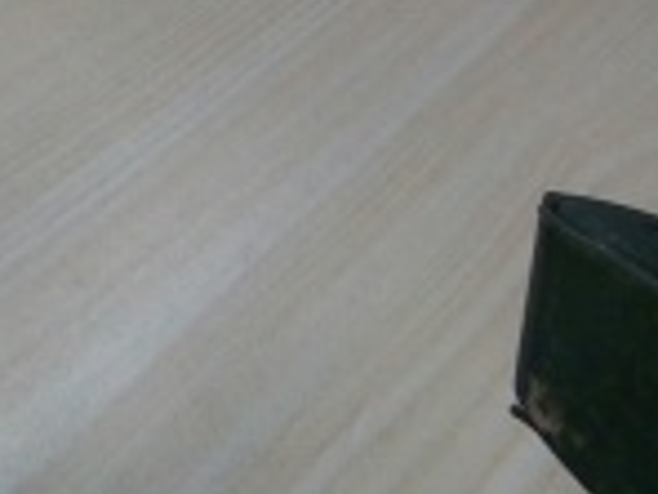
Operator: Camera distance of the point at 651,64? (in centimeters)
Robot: 24.4 centimeters.
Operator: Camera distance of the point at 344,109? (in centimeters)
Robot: 20.5 centimeters.
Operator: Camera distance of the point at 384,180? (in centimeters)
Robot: 19.6 centimeters.
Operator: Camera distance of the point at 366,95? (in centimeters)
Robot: 20.9 centimeters.
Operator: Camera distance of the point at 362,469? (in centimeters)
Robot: 15.7 centimeters.
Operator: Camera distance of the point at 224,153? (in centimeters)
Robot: 18.7 centimeters.
